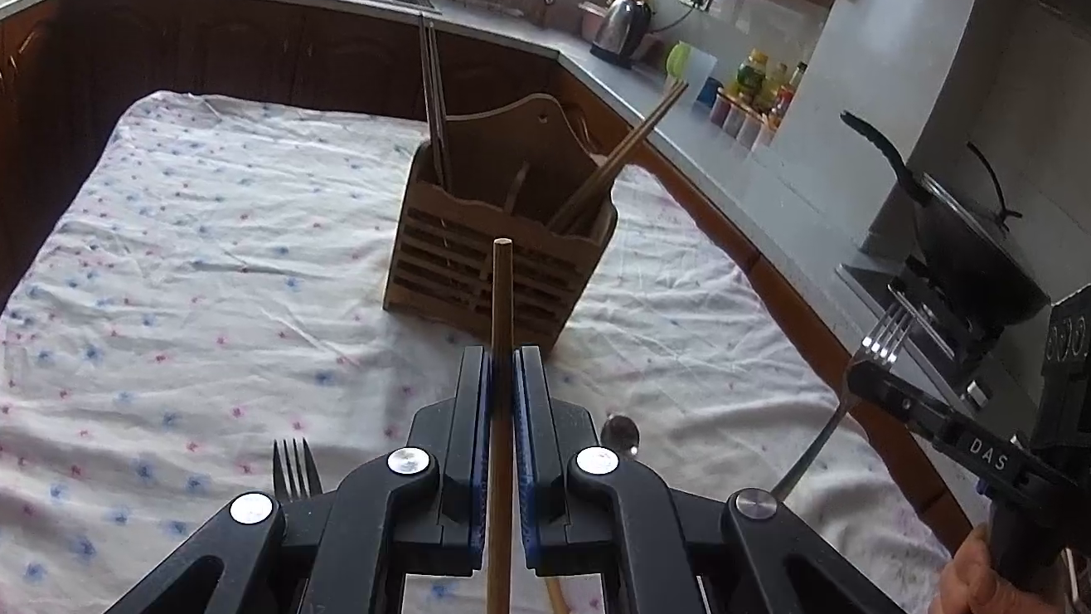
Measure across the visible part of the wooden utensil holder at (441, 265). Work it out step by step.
Real size ≈ 14.4 cm
Edges: (398, 223), (587, 281)
Size in pixels = sqrt((587 - 398)^2 + (281 - 223)^2) = 198 px
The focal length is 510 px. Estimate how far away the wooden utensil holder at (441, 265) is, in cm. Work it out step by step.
Distance = focal length * real size / size in pixels = 510 * 14.4 / 198 = 37.1 cm
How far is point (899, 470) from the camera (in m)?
0.410
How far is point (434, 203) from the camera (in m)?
0.354
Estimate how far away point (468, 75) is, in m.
1.399
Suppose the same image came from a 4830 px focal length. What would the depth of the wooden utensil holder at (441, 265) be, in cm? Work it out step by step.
Distance = focal length * real size / size in pixels = 4830 * 14.4 / 198 = 351.3 cm
